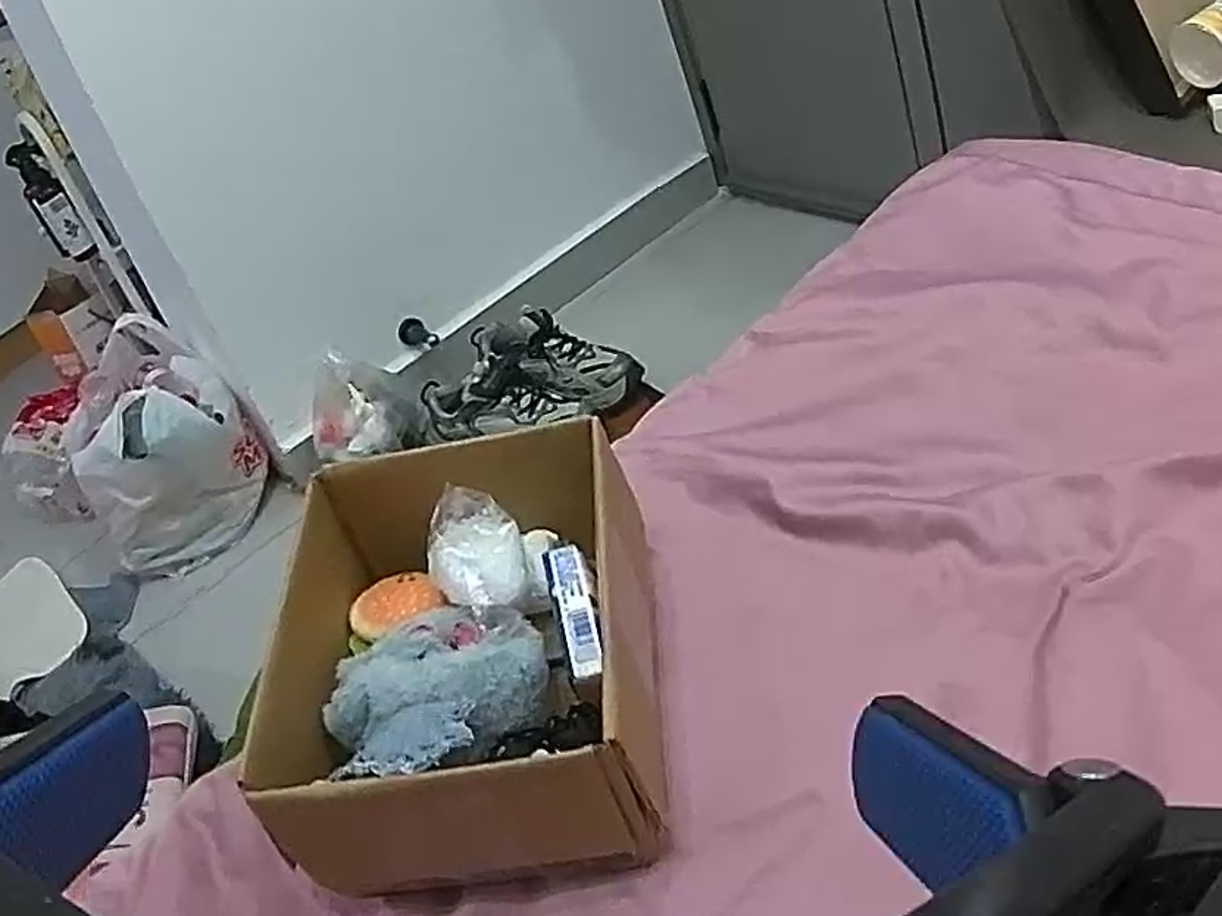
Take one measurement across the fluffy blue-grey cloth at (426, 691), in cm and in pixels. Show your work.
True size ~ 10.7 cm
Edges: (324, 715), (546, 664)
Size in the image = sqrt((546 - 324)**2 + (715 - 664)**2) = 228 px
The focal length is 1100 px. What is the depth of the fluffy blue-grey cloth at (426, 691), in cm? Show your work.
Depth = focal length * true size / size in the image = 1100 * 10.7 / 228 = 51.6 cm
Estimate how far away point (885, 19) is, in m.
1.417
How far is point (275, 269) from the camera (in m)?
1.524
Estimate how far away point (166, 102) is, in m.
1.355
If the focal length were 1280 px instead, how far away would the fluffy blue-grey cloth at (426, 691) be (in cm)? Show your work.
Depth = focal length * true size / size in the image = 1280 * 10.7 / 228 = 60.1 cm
